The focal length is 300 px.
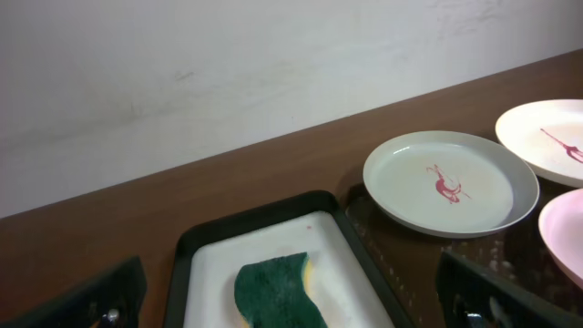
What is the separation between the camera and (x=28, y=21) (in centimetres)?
47.6

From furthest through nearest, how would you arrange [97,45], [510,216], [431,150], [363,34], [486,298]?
[363,34]
[97,45]
[431,150]
[510,216]
[486,298]

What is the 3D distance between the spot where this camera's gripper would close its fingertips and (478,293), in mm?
53

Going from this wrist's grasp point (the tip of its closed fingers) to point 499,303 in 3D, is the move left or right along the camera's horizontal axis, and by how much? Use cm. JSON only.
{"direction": "right", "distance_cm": 4.9}

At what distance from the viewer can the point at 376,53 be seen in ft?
2.067

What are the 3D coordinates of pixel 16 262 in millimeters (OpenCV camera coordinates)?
(-411, 147, 438)

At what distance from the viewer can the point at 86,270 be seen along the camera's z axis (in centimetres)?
39.0

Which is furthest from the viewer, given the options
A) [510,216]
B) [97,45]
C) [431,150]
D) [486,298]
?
[97,45]

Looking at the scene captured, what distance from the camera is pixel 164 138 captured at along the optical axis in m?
0.607

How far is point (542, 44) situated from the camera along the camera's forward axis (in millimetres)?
703

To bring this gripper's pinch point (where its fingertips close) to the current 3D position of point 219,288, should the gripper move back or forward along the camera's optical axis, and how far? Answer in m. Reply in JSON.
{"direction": "forward", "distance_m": 0.205}

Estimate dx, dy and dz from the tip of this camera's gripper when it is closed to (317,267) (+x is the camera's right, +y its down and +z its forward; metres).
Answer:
(0.027, 0.070, 0.202)

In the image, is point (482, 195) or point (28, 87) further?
point (28, 87)

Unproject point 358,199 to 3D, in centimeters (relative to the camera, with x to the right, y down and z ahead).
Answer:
(8.9, 4.7, 39.6)

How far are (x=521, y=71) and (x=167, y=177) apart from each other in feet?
2.742

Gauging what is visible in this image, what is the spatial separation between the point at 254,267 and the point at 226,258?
0.062 metres

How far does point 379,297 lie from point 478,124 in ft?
1.345

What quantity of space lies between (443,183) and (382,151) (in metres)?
0.090

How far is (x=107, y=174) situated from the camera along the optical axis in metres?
0.613

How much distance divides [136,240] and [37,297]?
4.80 inches

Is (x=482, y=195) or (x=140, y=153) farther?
(x=140, y=153)

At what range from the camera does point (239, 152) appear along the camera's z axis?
617 mm

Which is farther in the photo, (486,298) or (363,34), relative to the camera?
(363,34)

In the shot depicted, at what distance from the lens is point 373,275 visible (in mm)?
270

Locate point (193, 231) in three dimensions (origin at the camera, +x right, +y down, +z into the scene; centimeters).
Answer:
(-11.9, 8.1, 35.6)

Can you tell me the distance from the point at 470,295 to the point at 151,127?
0.621m

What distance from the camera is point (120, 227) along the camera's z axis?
464 mm
